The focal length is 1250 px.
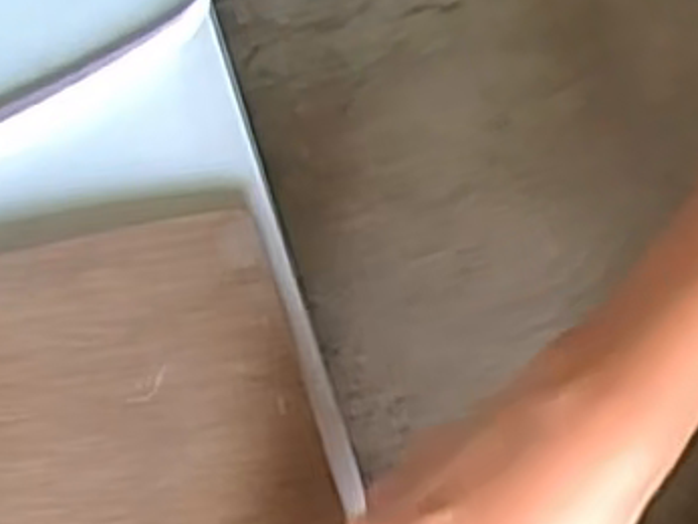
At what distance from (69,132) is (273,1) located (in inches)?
7.96

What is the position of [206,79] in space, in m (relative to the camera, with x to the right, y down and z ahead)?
(-0.063, -0.081, 0.546)

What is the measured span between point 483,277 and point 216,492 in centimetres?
21.1

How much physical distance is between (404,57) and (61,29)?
19.5 centimetres

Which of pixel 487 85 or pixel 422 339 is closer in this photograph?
pixel 422 339

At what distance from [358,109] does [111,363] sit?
0.24m

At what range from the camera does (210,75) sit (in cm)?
54.7

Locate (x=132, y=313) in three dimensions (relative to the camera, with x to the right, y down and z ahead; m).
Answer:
(-0.083, 0.020, 0.474)

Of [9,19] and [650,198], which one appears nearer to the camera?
[9,19]

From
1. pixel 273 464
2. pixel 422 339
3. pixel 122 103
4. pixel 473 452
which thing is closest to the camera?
pixel 473 452

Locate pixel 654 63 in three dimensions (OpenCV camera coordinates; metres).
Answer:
(0.167, -0.109, 0.687)

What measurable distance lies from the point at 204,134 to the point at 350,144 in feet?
0.37

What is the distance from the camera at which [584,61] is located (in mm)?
686

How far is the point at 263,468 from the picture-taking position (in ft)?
1.47

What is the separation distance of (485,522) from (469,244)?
28.8 centimetres

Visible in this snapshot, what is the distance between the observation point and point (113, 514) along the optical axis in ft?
1.43

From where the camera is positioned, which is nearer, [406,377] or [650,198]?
[406,377]

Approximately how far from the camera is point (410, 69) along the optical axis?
2.203 ft

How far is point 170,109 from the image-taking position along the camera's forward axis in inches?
21.16

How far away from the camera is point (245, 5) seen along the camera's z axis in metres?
0.68

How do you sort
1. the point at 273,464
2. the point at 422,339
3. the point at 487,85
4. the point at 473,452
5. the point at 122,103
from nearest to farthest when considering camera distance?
the point at 473,452, the point at 273,464, the point at 122,103, the point at 422,339, the point at 487,85

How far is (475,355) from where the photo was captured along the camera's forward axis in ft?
1.91

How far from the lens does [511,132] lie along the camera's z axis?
2.148 ft
